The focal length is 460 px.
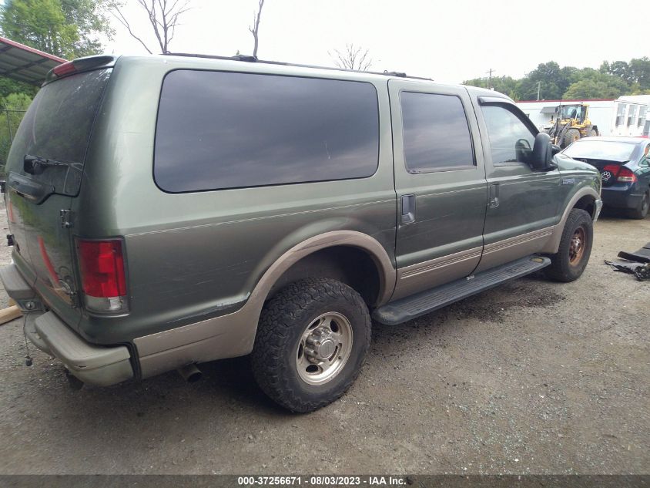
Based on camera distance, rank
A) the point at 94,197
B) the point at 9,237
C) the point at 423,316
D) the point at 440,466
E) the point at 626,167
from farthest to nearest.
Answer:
the point at 626,167, the point at 423,316, the point at 9,237, the point at 440,466, the point at 94,197

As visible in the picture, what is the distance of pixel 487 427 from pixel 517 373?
28.7 inches

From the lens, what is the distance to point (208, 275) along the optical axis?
87.5 inches

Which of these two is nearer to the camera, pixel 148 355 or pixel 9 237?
pixel 148 355

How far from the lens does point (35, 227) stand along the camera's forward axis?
2458 mm

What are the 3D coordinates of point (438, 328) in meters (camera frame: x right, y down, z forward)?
(0.97, 0.72, 3.96)

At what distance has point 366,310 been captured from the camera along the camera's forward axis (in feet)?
9.71

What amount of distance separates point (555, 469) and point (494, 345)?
1366mm

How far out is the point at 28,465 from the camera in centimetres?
234

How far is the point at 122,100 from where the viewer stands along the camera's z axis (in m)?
2.03

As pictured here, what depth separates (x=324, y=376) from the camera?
287 cm

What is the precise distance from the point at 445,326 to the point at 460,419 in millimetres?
1327

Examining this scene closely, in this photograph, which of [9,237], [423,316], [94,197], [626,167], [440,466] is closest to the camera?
[94,197]

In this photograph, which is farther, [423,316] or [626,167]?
[626,167]

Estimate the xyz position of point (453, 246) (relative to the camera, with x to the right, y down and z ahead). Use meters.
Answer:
(0.98, 0.02, 3.51)

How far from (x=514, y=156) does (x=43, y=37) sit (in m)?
20.3

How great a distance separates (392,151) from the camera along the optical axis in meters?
3.03

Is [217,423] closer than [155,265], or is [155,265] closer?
[155,265]

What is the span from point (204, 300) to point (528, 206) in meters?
3.11

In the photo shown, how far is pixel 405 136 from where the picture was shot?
10.3 feet

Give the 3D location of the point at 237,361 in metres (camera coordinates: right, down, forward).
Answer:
(-0.55, 0.74, 2.92)

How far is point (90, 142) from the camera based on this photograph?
2.02m

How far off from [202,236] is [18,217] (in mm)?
1378
